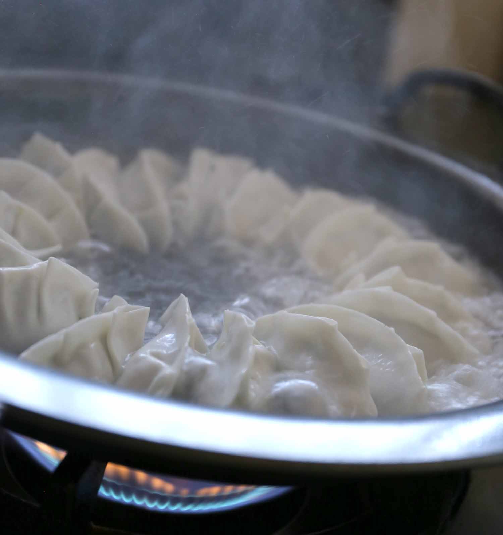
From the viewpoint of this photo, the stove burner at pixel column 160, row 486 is 13.9 inches away.
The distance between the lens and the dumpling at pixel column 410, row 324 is 17.3 inches.
